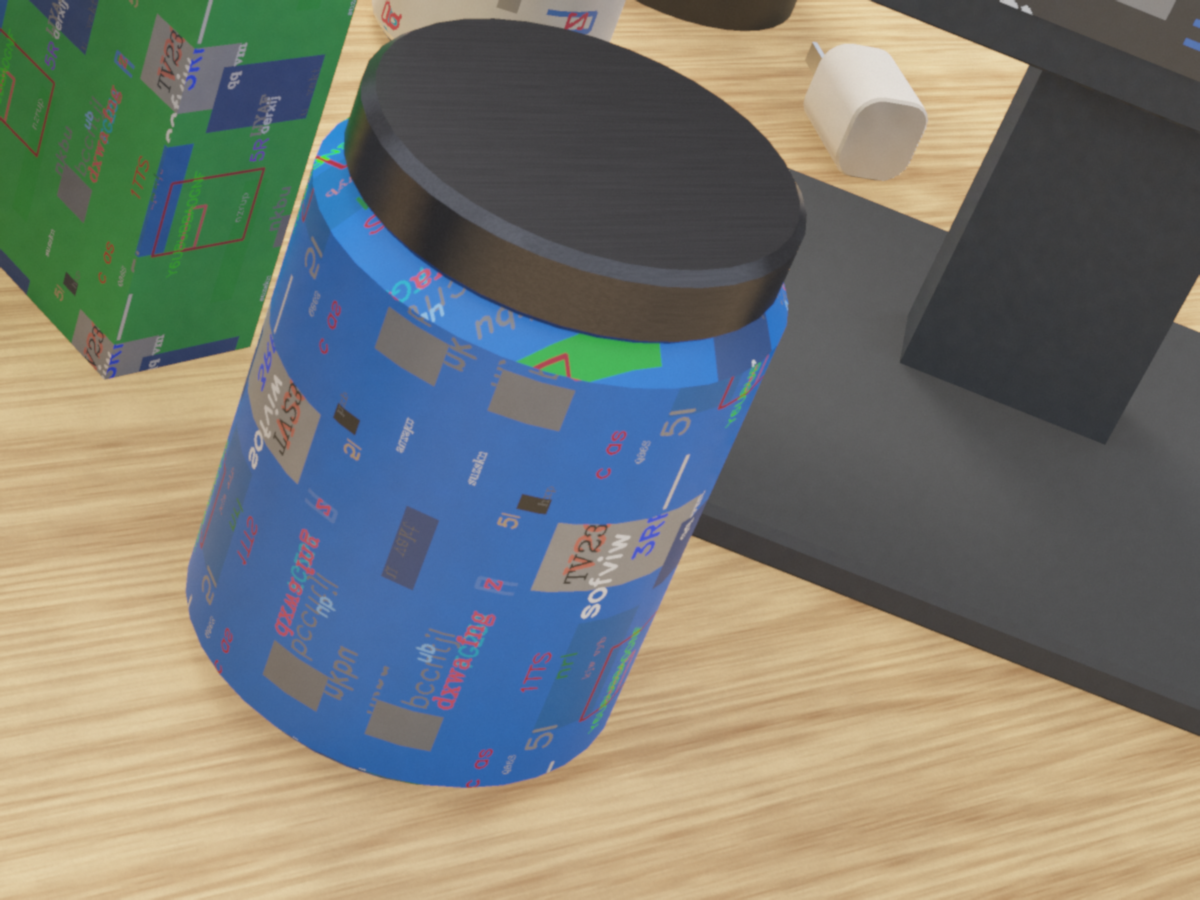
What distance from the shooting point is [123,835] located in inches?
17.45

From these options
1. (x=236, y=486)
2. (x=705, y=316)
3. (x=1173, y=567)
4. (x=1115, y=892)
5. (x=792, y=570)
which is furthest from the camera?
(x=1173, y=567)

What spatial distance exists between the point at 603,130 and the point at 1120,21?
0.575ft

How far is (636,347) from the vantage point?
42.1cm

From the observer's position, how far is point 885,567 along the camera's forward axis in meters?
0.56

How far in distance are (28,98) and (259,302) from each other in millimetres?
65

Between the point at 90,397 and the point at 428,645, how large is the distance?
4.90 inches

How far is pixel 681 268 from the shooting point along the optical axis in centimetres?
41.4

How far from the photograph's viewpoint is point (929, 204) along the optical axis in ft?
2.40

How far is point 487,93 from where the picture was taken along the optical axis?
0.44 m

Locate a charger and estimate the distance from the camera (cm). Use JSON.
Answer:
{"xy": [863, 110], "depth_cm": 71.6}

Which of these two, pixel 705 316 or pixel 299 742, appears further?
pixel 299 742

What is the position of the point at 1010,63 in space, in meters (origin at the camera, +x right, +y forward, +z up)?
(0.132, 0.831, 0.125)

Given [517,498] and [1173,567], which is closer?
[517,498]

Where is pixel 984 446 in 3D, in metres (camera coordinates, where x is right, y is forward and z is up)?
(0.092, 0.619, 0.001)

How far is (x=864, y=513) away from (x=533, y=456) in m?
0.17

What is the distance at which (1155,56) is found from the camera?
57.2cm

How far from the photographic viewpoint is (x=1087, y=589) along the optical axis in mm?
584
